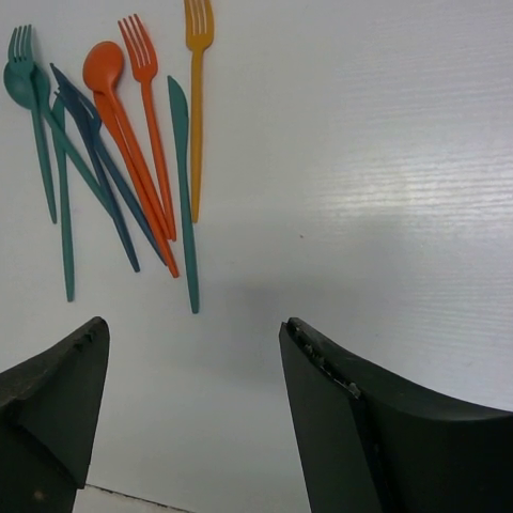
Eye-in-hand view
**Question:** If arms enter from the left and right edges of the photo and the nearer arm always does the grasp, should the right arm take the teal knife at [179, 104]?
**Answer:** no

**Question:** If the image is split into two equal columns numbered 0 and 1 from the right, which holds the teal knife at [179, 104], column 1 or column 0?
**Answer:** column 1

